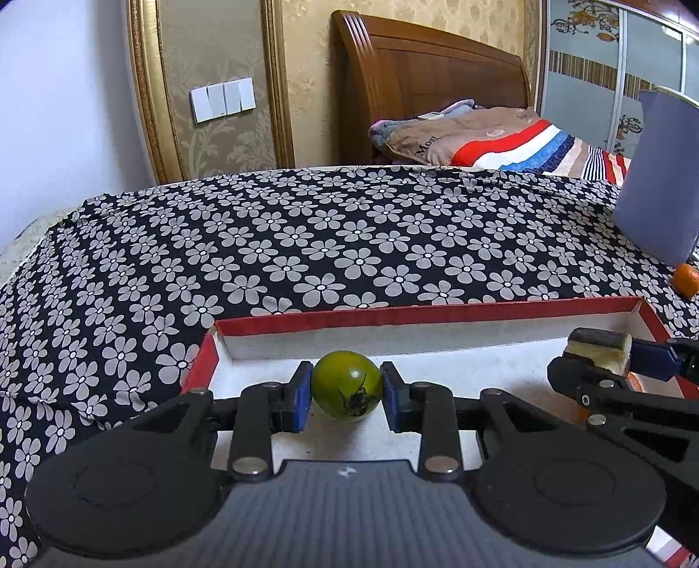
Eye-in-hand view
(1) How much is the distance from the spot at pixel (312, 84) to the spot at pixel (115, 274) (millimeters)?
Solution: Best guess: 885 millimeters.
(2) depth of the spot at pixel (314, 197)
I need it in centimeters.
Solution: 37.8 centimeters from the camera.
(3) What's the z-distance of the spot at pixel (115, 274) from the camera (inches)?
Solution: Depth: 11.2 inches.
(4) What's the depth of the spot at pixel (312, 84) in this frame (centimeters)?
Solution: That's 88.7 centimeters.
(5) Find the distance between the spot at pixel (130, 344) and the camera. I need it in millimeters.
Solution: That's 212 millimeters.
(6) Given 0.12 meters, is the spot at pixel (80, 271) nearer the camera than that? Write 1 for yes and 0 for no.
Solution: 0
